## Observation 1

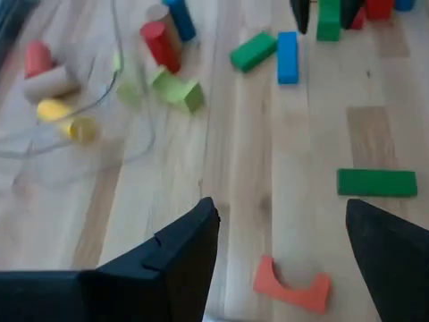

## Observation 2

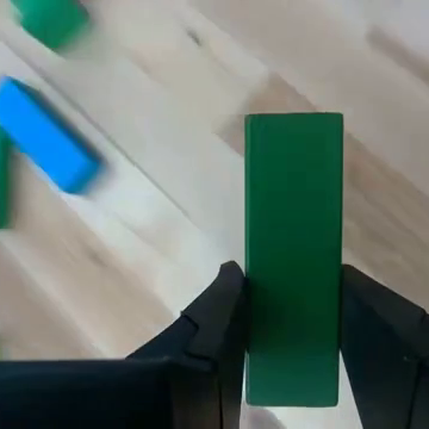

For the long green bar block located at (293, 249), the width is 0.024 m.
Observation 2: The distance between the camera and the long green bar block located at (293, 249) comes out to 0.097 m.
